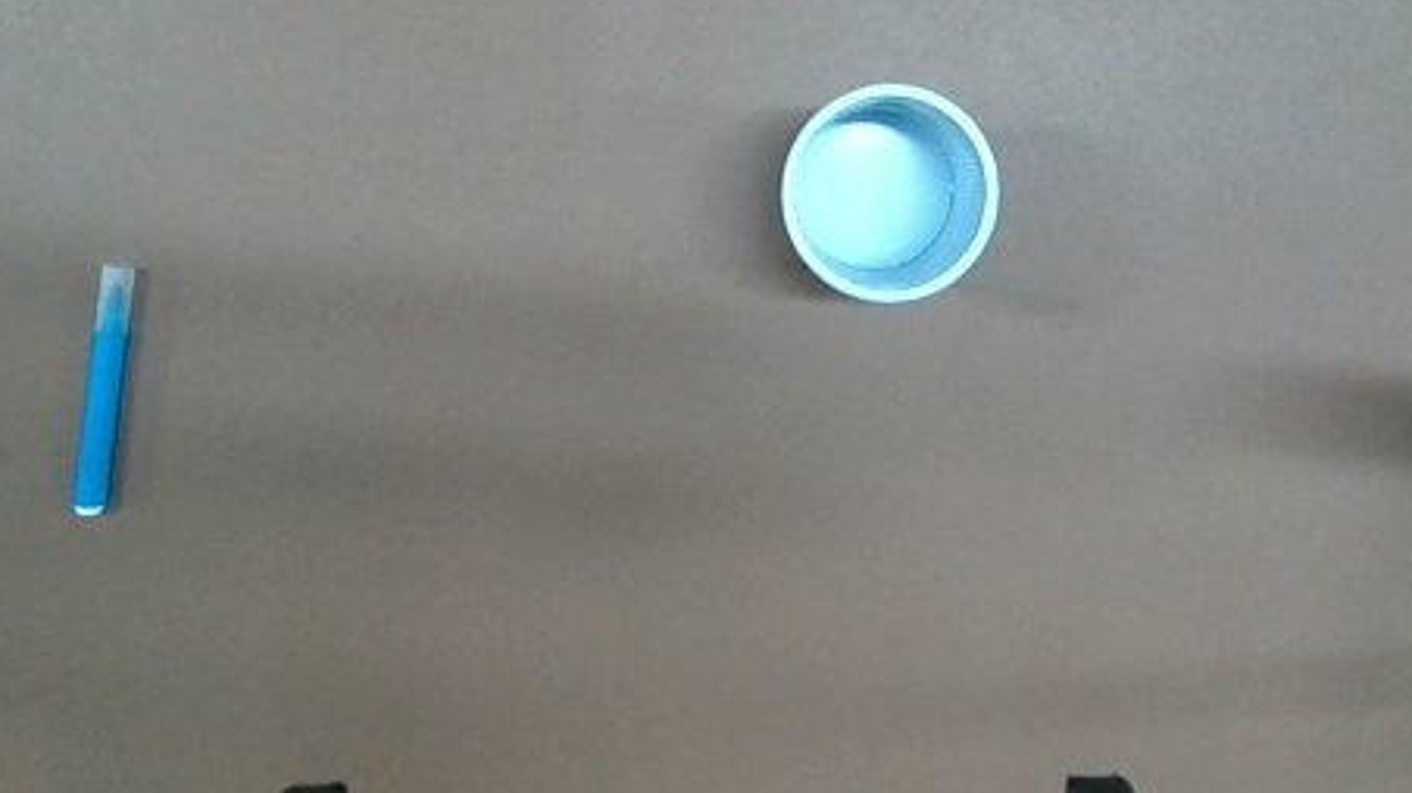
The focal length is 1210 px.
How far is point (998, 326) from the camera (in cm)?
60.7
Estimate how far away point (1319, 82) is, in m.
0.584
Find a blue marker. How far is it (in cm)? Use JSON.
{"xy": [114, 291], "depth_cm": 60.6}
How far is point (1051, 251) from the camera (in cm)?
60.0
